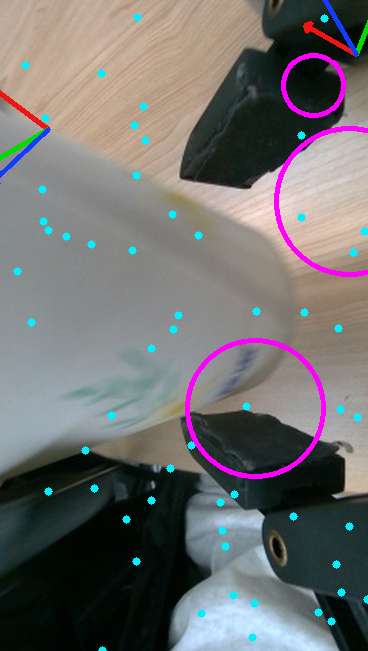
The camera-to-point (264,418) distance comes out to 9.4 centimeters.
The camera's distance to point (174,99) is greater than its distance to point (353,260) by 4.6 centimeters.
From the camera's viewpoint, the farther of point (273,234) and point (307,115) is point (273,234).
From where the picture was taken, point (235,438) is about 7.9 centimeters away.
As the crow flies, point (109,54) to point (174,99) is 7.4 centimeters.
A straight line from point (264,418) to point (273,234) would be 13.4 centimeters long.
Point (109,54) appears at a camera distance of 24.5 centimeters.
